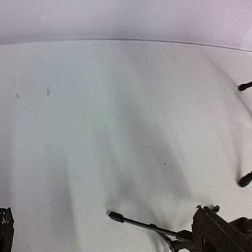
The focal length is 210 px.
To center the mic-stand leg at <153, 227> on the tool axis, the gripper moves 2.8 inches right and 7.0 inches down.
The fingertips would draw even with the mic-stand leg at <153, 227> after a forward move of 4.6 inches.
